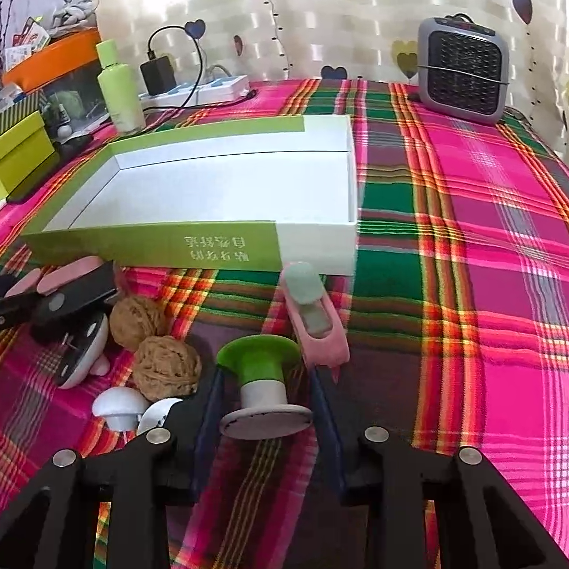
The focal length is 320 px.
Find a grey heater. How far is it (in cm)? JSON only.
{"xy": [462, 58], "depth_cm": 23.6}
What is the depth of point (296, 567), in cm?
8.3
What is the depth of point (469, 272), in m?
0.15
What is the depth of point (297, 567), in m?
0.08
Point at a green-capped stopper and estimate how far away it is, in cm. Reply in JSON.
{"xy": [255, 357], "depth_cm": 11.3}
